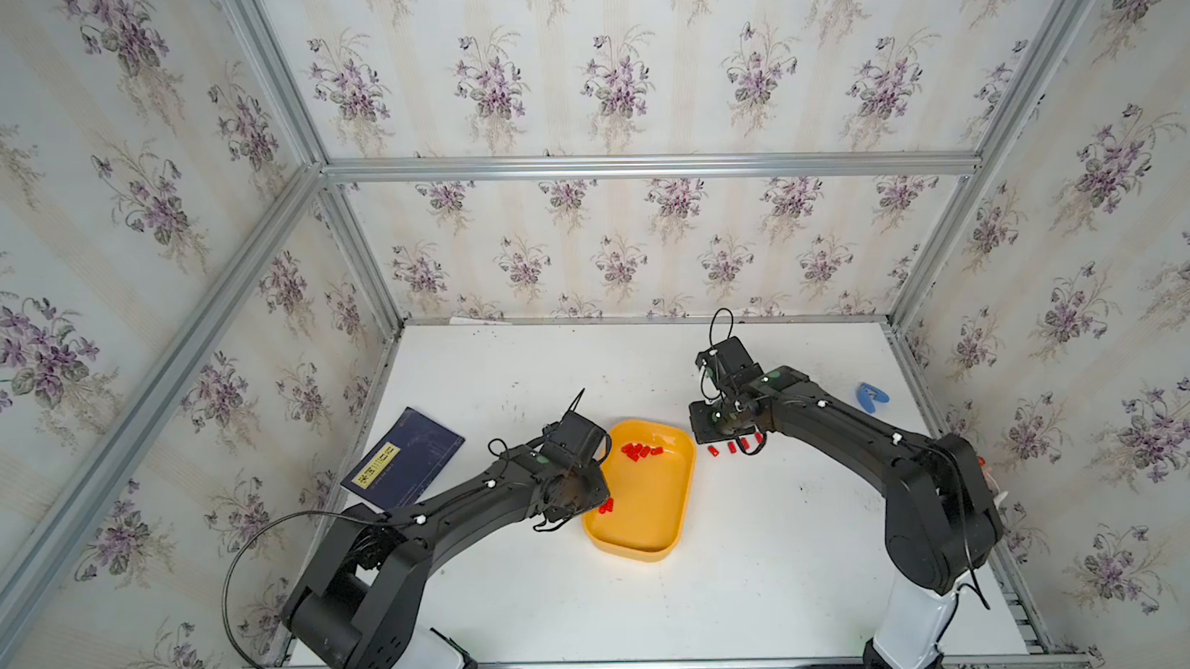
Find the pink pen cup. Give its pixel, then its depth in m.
(990, 480), 0.851 m
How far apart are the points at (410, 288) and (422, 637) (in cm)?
83.9
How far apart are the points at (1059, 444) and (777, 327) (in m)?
0.568
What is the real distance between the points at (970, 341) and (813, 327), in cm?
31.3
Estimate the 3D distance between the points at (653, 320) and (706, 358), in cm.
52.2
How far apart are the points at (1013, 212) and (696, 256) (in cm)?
57.5
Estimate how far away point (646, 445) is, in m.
1.007
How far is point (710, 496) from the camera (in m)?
0.952
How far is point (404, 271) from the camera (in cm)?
115.5
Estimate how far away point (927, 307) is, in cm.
119.1
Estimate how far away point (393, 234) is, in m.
1.084
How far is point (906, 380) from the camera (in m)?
1.146
